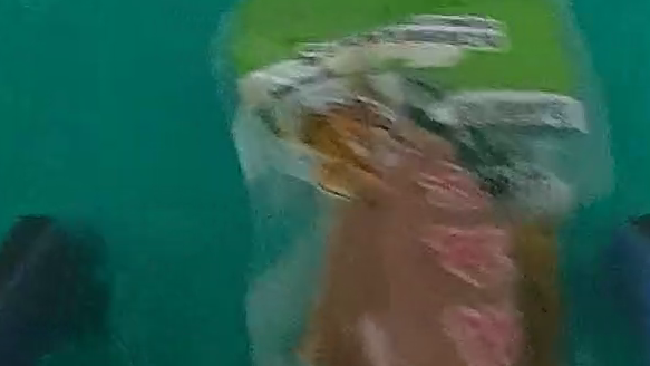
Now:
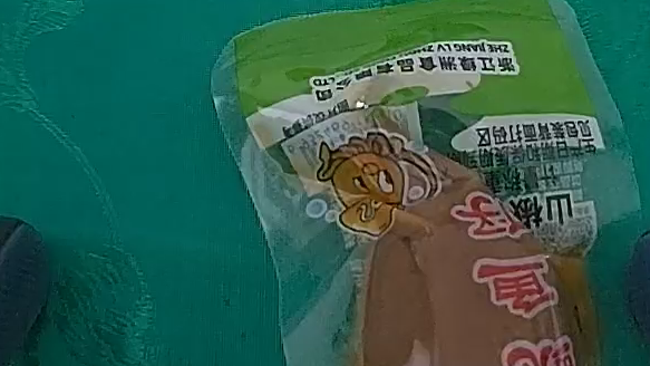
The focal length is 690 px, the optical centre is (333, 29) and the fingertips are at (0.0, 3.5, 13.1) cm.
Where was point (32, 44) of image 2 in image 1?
[22, 36]
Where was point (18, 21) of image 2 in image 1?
[7, 16]
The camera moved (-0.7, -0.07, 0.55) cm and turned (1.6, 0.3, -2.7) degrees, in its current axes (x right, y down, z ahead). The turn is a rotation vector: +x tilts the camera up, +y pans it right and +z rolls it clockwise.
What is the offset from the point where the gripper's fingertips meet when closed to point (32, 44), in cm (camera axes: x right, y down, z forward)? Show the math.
Same point in image 1: (22, 36)
Lens distortion: too large to triangulate
Depth by eye: about 13.7 cm
Right of the camera: about -6.4 cm
Down from the camera: about 0.3 cm
From the fingertips = (right, down, depth) - fingertips = (-6.4, 0.3, 13.7) - (0.0, 3.5, 13.1) = (-6.4, -3.2, 0.6) cm
Between the fingers? no
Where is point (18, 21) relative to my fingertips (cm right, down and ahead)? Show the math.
Same point in image 1: (7, 16)
Lens distortion: too large to triangulate
Depth by eye: about 14.0 cm
Right of the camera: about -6.9 cm
Down from the camera: about -0.2 cm
From the fingertips = (right, down, depth) - fingertips = (-6.9, -0.2, 14.0) - (0.0, 3.5, 13.1) = (-6.9, -3.7, 0.9) cm
Between the fingers? no
